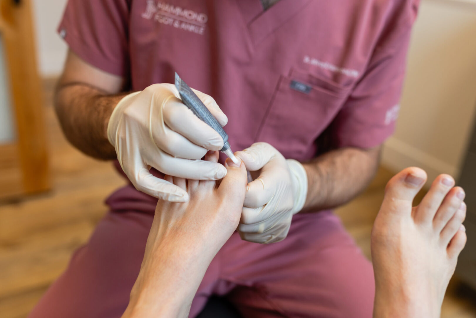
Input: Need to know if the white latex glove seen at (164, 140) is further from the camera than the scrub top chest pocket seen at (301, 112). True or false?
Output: False
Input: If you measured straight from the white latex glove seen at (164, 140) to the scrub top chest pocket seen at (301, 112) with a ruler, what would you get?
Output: Roughly 27.9 centimeters
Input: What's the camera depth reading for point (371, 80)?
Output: Roughly 93.7 centimeters
